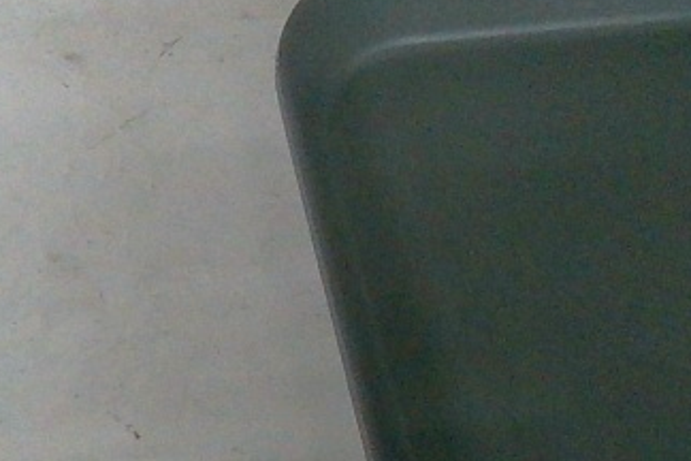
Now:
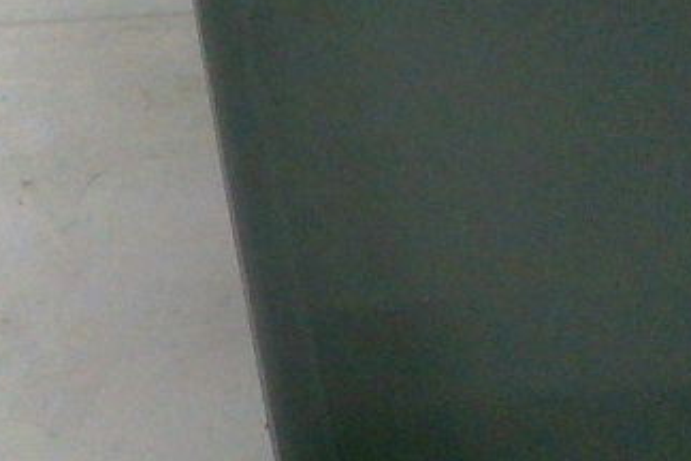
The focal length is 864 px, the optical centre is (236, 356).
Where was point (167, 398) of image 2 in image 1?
[306, 371]
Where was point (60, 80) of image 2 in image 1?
out of view
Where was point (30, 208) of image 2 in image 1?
[80, 92]
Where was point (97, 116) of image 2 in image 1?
out of view
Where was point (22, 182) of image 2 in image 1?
[66, 56]
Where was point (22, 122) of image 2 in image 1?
out of view
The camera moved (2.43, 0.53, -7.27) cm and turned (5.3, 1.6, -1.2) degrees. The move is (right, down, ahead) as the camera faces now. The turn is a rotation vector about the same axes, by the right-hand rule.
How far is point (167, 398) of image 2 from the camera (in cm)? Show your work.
Match in image 1: (306, 371)
Lens distortion: small
With the camera's turn undone = (306, 371) rotated by (-5.3, -1.6, 1.2) degrees = (281, 452)
Parallax in x = 281 − 167 = 114 px
Pixels from centre = 281 − 236 = 45 px
Depth = (focal length × move right − pixels from centre × move ahead) ÷ parallax = (864 × 2.43 − 45 × (-7.27)) ÷ 114 = (2099.52 − (-327.15)) ÷ 114 = 2426.67 ÷ 114 = 21.3 cm
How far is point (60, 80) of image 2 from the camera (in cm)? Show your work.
Match in image 1: out of view, so can't triangulate
Estimated depth ≈ 28.4 cm
